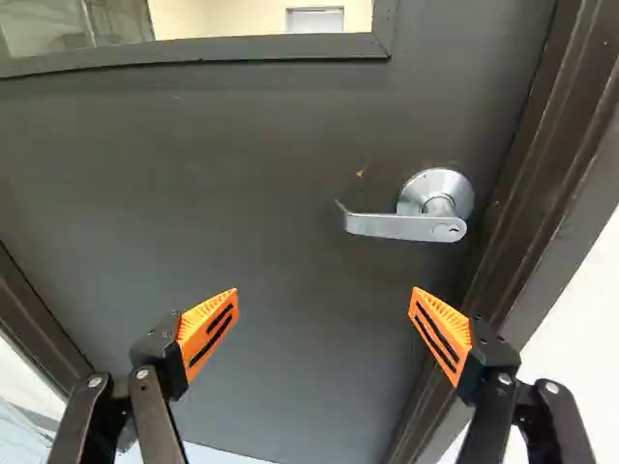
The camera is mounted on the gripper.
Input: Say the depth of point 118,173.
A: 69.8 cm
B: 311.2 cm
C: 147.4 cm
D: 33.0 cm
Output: D
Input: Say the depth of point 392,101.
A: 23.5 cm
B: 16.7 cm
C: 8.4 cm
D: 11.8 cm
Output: A
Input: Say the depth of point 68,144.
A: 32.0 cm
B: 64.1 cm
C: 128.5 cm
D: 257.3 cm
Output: A
